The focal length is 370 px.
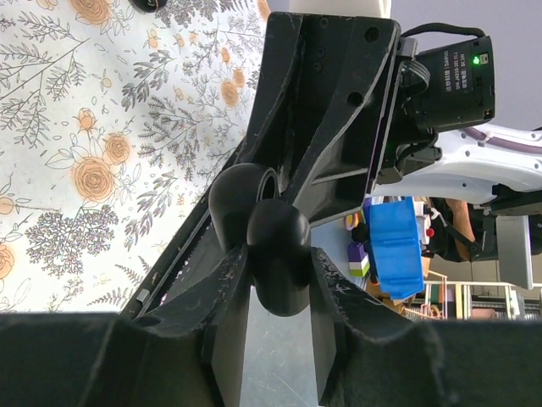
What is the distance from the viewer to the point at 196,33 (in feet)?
1.586

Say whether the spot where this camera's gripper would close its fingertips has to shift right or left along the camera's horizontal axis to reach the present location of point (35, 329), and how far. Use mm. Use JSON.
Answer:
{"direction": "left", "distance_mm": 25}

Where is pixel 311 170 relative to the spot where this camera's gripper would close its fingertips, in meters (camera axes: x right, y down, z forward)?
(0.015, -0.035, 0.014)

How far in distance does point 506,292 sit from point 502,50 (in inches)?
156.26

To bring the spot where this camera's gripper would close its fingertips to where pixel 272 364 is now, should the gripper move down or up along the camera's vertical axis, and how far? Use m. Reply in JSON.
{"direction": "down", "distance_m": 0.234}

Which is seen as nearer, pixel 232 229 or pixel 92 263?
pixel 232 229

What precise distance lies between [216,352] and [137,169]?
34.9 centimetres

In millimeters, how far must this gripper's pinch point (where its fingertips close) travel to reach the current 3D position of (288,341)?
519

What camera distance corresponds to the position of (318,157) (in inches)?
6.48

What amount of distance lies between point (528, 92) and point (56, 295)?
0.782 meters

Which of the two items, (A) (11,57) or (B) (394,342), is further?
(A) (11,57)

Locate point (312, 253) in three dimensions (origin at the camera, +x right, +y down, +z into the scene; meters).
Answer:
(0.015, 0.018, 0.131)

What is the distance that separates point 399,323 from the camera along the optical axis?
0.072 m

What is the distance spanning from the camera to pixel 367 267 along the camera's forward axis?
0.943 metres

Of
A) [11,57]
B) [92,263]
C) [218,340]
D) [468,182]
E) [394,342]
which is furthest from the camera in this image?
[468,182]

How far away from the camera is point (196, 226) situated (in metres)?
0.455

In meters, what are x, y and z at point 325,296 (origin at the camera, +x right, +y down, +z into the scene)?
(0.014, 0.023, 0.091)

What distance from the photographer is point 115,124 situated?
0.367m

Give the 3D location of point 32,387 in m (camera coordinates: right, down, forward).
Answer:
(-0.020, 0.015, 0.030)

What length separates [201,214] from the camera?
0.467 meters

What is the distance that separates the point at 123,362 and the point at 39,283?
31.1cm

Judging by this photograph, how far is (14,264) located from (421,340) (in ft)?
1.064

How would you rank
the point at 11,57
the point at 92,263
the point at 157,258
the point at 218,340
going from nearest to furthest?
the point at 218,340 < the point at 11,57 < the point at 92,263 < the point at 157,258

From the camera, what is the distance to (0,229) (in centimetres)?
27.4

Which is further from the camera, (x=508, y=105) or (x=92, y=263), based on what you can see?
(x=508, y=105)

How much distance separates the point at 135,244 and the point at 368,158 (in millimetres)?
270

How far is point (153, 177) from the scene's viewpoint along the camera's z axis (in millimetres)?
402
